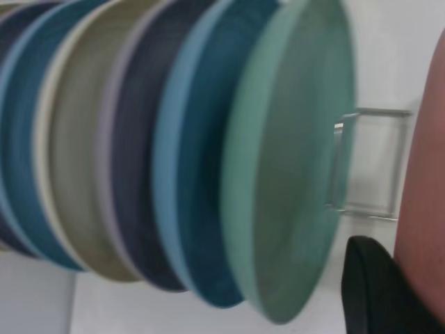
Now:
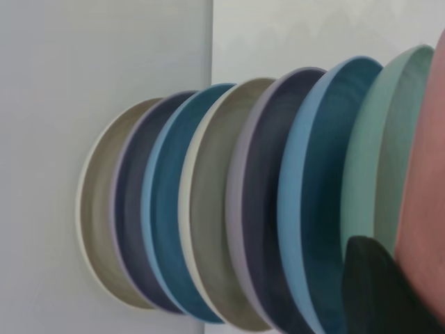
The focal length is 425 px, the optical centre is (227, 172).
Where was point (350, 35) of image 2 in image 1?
out of view
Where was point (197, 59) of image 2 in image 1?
out of view
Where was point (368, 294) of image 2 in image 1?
on the gripper
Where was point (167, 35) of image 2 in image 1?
out of view
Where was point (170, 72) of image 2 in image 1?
out of view
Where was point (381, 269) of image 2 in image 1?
on the gripper
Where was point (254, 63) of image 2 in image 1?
out of view
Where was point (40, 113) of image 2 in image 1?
out of view
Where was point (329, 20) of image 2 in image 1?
out of view
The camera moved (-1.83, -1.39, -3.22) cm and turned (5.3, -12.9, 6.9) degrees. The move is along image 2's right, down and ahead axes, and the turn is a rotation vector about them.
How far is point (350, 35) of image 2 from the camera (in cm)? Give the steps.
In image 1: out of view, so can't triangulate
Depth ≈ 41.8 cm
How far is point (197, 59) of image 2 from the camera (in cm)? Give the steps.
In image 1: out of view, so can't triangulate
Depth ≈ 50.4 cm
